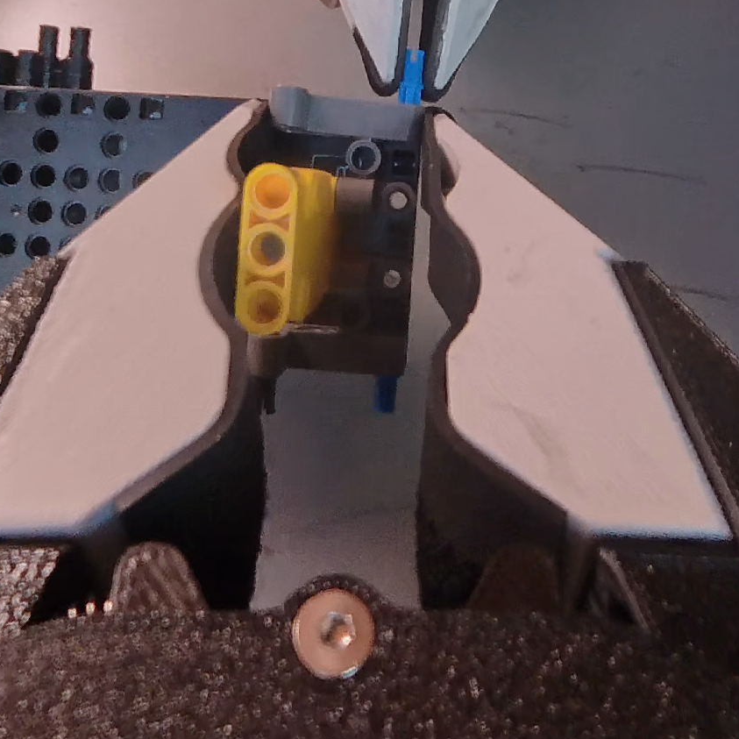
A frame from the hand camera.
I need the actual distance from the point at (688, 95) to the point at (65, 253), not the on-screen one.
roughly 201 millimetres
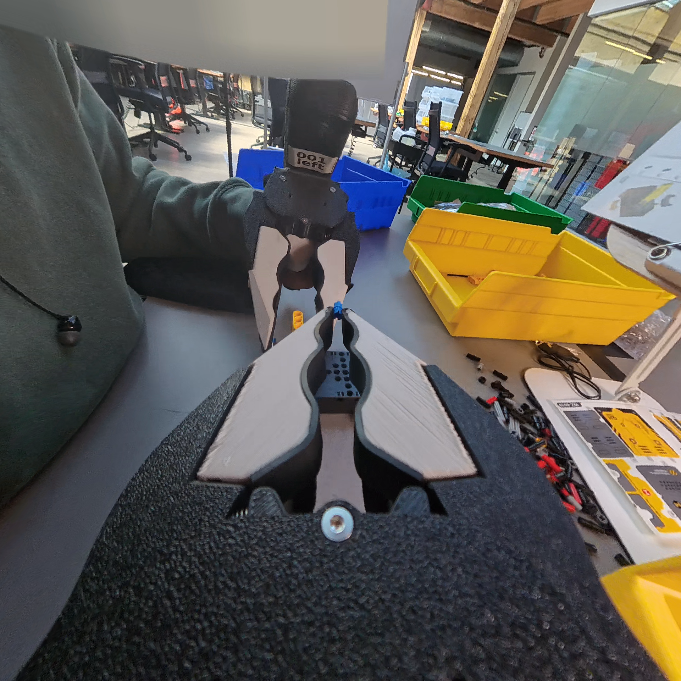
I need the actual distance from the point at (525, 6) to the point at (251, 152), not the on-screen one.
roughly 7770 millimetres
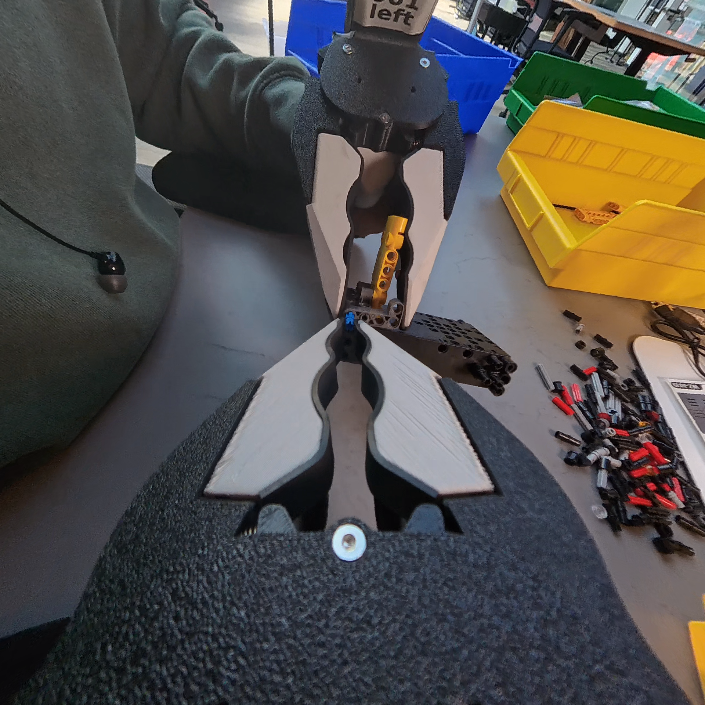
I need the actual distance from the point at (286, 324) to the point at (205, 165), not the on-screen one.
roughly 194 millimetres
